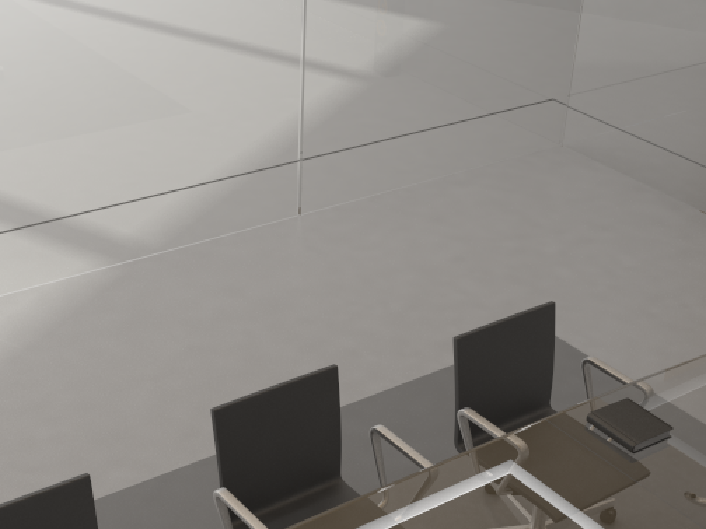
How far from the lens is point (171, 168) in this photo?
5736 mm

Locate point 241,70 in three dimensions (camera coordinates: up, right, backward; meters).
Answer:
(0.88, -0.51, -5.76)

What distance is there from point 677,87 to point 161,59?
273 cm

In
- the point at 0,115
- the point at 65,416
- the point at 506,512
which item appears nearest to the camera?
the point at 506,512

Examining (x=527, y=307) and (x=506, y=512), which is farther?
(x=527, y=307)

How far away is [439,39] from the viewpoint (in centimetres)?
642

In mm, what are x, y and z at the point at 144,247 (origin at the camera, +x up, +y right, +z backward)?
(80, -971, -5821)

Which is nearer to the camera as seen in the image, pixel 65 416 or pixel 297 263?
pixel 65 416

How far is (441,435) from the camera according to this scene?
467 centimetres

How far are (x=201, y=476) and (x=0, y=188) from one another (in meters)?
1.67

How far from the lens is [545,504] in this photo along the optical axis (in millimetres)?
3177

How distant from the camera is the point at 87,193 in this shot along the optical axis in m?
5.52

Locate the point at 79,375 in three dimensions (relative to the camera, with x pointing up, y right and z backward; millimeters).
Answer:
(-444, -1089, -4923)

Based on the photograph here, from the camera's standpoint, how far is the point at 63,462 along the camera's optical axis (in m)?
4.42

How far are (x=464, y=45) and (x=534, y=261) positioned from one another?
1.28 m

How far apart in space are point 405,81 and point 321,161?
1.99ft

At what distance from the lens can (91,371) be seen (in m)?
4.95

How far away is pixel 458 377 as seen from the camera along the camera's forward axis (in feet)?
12.4

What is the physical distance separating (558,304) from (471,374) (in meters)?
1.90

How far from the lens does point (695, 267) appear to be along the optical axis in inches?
237

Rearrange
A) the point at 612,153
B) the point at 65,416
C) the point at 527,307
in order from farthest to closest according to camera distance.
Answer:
the point at 612,153 → the point at 527,307 → the point at 65,416

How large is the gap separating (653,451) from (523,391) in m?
0.66

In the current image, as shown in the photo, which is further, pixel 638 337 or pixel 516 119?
pixel 516 119
